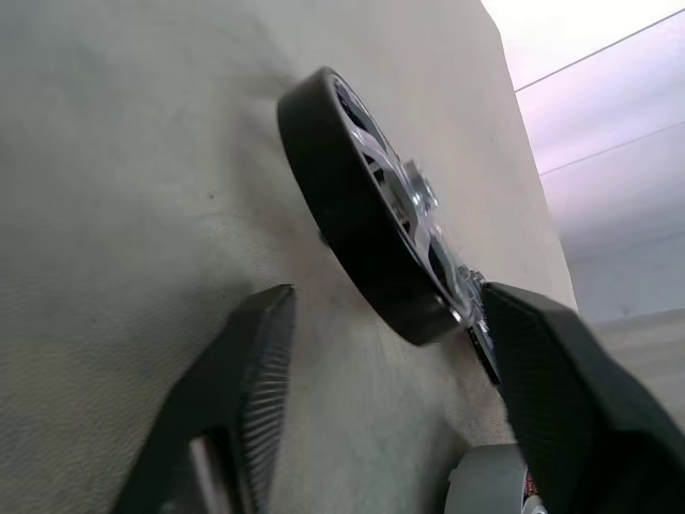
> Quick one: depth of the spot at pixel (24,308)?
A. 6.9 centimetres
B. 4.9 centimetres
A
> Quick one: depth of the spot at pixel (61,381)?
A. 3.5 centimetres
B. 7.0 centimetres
B
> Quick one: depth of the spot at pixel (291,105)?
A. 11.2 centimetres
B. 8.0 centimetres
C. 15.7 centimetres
A
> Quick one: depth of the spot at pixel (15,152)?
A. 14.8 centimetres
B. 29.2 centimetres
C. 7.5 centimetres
C
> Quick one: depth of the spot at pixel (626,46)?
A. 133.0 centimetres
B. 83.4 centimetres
B
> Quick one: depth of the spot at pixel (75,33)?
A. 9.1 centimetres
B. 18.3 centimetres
A
